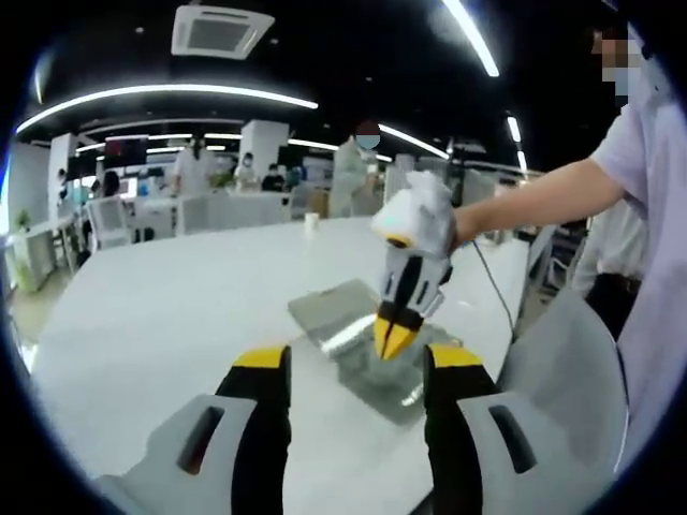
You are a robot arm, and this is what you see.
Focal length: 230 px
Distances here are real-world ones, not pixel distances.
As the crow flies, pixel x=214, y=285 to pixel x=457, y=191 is 89.1 inches.
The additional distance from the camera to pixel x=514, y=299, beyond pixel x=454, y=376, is 17.9 inches.
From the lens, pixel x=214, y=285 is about 19.4 inches away.
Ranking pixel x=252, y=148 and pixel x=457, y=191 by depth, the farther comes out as pixel x=252, y=148.
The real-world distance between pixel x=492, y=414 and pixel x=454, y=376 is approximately 1.1 inches.
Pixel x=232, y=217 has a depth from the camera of 42.8 inches.
